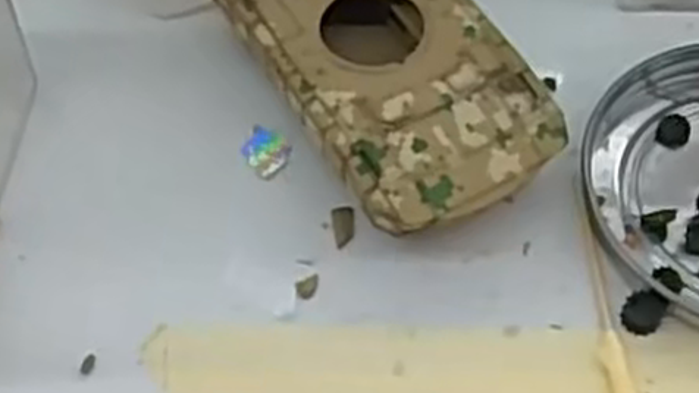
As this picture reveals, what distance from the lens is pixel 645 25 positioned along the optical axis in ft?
0.99

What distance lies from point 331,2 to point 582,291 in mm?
90

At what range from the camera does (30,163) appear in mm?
279

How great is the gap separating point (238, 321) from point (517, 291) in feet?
0.21

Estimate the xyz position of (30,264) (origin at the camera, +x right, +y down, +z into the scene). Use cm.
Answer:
(-7.3, 1.5, 26.4)

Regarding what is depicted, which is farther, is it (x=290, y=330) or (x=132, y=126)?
(x=132, y=126)

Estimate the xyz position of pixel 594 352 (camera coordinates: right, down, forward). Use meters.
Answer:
(0.053, 0.034, 0.247)

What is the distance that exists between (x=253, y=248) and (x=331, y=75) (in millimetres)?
44

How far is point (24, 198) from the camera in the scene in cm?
27.3

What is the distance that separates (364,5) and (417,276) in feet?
0.23

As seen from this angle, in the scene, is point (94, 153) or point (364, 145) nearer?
point (364, 145)

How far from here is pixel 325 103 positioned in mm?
258

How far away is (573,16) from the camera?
0.31 meters

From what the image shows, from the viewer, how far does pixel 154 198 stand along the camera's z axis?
0.28 metres

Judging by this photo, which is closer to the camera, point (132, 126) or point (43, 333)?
point (43, 333)

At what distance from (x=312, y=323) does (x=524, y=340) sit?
0.154ft

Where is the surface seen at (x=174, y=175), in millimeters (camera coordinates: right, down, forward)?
(-42, -5, 278)

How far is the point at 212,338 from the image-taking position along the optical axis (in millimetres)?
253

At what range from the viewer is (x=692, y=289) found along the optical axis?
25.6 centimetres

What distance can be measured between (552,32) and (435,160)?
0.247 feet

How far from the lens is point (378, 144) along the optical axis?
9.95 inches
